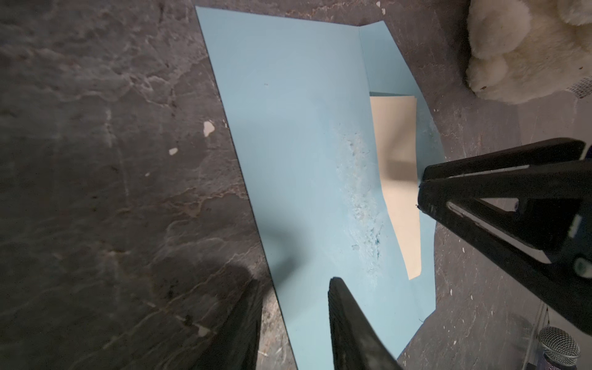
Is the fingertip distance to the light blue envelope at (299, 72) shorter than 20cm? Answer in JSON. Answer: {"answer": true}
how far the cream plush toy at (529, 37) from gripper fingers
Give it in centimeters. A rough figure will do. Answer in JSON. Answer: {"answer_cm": 34}
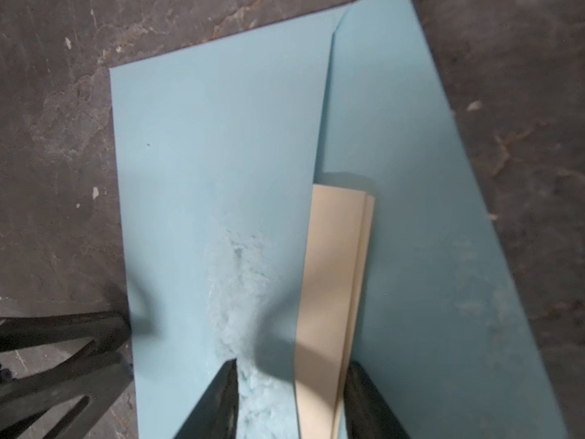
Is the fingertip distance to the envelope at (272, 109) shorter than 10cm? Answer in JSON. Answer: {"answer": true}
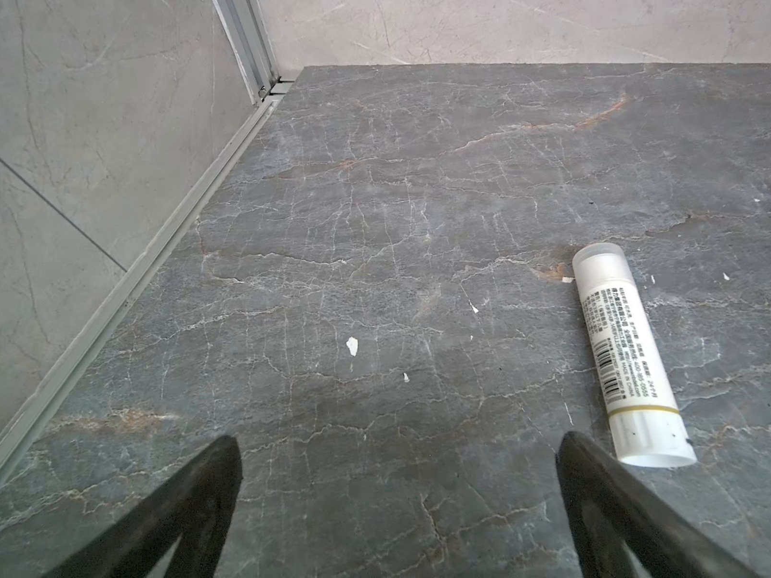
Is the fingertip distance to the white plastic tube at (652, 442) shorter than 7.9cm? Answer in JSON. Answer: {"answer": false}
